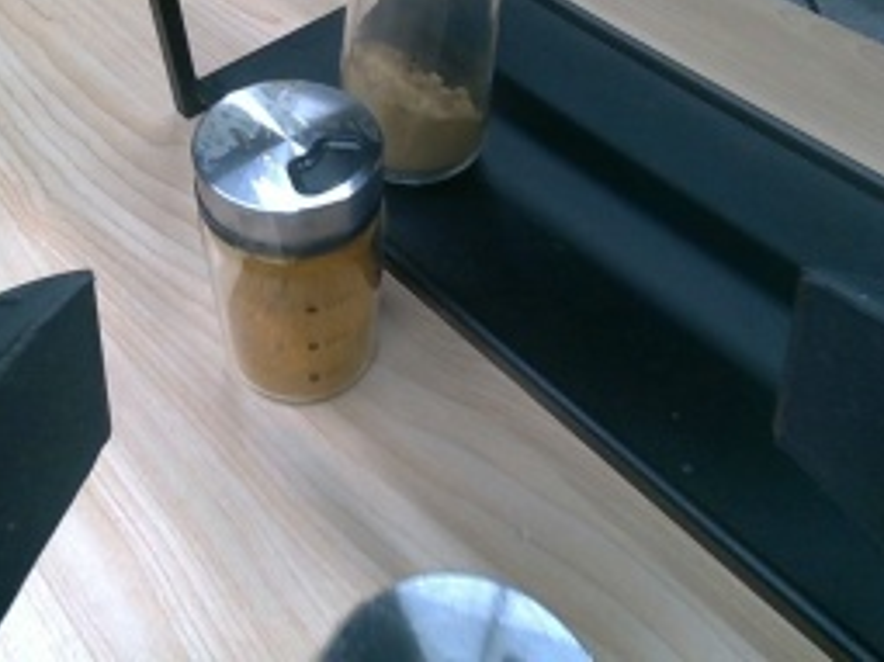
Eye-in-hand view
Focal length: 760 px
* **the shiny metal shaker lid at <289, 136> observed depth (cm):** 21.2
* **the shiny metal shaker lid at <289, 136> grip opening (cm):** 5.0
